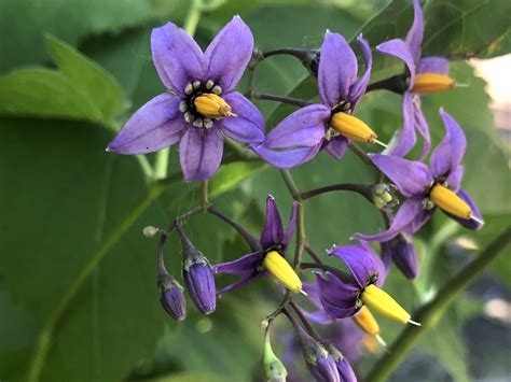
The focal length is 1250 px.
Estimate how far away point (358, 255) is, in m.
0.12
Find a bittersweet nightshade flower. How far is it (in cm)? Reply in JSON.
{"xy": [195, 100], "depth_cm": 12.2}
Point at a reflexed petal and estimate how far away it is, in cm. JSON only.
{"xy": [151, 127], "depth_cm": 11.9}
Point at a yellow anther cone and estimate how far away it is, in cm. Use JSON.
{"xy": [384, 305], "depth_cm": 12.6}
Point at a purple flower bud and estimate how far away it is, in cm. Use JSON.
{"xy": [197, 276], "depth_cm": 12.4}
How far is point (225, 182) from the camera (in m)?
0.15
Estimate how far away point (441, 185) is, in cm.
13.6
